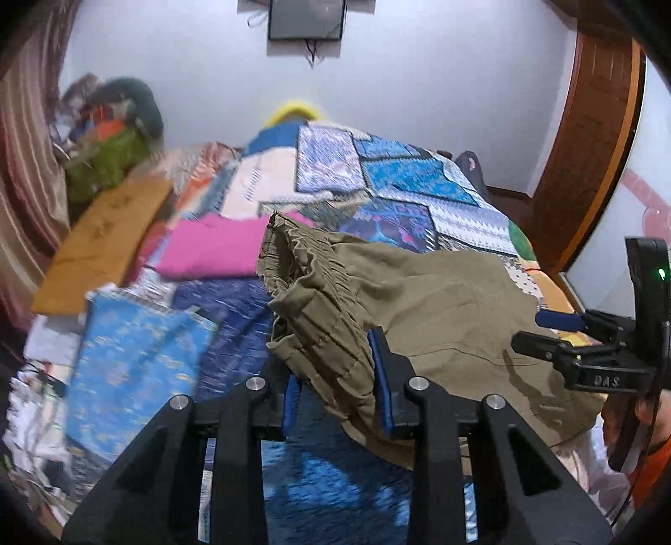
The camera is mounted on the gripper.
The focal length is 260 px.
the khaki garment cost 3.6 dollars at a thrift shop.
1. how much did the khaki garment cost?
3.6 dollars
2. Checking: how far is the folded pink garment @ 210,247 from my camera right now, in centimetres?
37.5
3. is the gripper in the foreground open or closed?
the gripper looks open, with its two jaws spread apart around the khaki cloth.
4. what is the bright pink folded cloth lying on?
it's lying on the patchwork cover on the bed.
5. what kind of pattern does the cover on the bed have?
a patchwork of mixed printed squares
